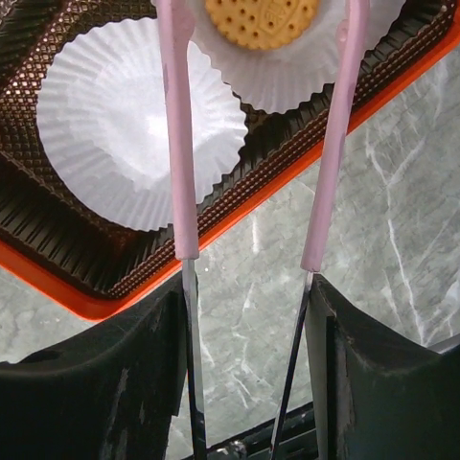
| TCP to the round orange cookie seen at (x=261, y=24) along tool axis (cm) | 8.9 |
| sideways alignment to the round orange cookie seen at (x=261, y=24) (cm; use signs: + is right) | +0.3 |
